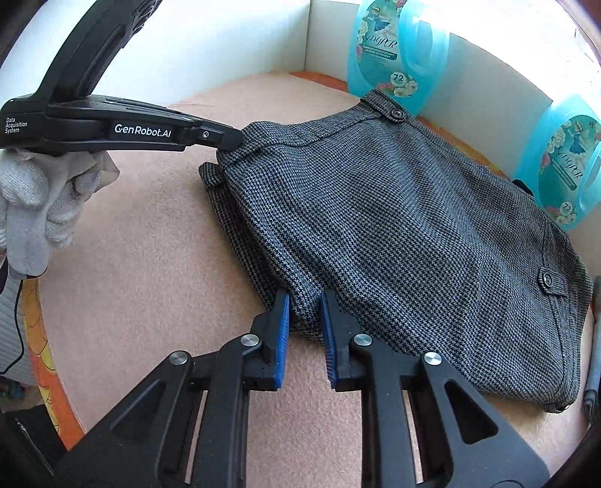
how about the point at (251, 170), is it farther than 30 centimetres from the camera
No
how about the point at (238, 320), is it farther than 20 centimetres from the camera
No
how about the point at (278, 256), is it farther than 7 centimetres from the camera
Yes
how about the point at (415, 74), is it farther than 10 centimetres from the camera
Yes
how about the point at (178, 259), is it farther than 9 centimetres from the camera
Yes
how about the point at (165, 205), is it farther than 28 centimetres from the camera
No
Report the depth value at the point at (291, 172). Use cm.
About 16.5 centimetres
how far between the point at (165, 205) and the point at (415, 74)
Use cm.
About 37.8 centimetres
